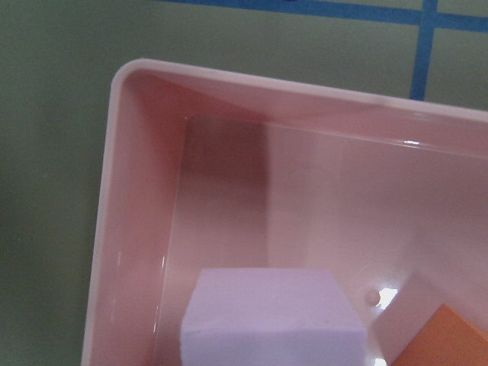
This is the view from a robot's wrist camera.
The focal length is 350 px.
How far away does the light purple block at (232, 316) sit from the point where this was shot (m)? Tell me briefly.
0.10 metres.
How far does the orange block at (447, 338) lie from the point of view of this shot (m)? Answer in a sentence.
It's about 0.23 metres away.
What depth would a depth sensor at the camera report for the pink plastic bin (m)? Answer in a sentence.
That's 0.25 metres.
